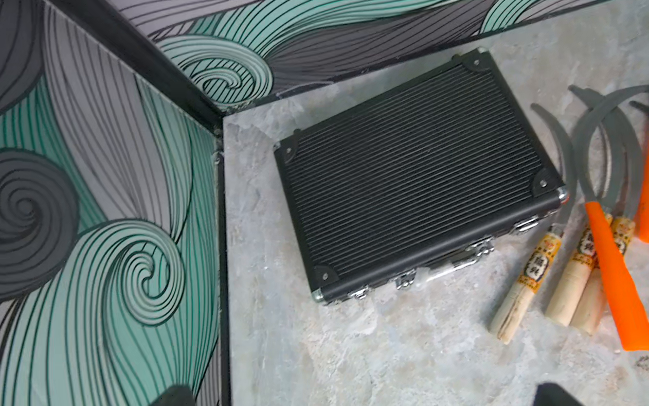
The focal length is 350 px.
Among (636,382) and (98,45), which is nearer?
(636,382)

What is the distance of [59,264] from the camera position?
1.133 ft

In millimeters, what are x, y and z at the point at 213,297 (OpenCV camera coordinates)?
(-161, 132, 542)

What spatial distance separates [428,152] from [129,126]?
369 mm

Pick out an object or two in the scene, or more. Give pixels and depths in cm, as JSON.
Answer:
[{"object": "black case", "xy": [414, 179], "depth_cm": 39.0}, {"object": "table", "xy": [408, 355], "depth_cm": 39.9}]

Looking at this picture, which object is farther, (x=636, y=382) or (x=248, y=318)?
(x=248, y=318)

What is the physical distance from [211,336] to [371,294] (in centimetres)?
24.8

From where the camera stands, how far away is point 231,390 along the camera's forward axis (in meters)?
0.461

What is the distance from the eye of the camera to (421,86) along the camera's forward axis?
1.370ft

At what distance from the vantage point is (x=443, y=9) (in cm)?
46.4

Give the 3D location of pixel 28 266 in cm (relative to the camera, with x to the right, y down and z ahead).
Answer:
(-24.6, 5.0, 32.1)

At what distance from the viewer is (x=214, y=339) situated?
1.725 feet

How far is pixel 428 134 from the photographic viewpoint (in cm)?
40.0

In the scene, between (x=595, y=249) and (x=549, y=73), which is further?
(x=549, y=73)

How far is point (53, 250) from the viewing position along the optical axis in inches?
13.50

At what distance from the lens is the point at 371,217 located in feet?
1.296

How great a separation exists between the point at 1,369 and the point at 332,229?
29.2 cm
